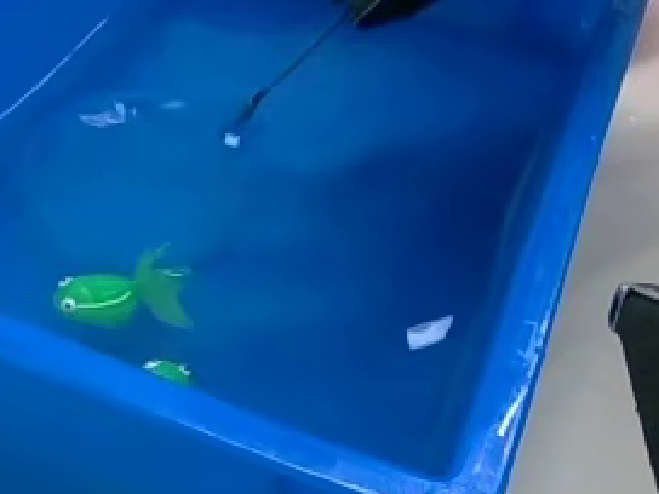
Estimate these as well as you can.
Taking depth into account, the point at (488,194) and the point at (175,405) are 7.2 inches apart.
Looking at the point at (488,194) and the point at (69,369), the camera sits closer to the point at (69,369).
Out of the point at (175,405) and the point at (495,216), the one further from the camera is the point at (495,216).
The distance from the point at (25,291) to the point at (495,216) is 6.1 inches.
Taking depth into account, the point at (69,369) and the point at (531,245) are 4.4 inches apart.
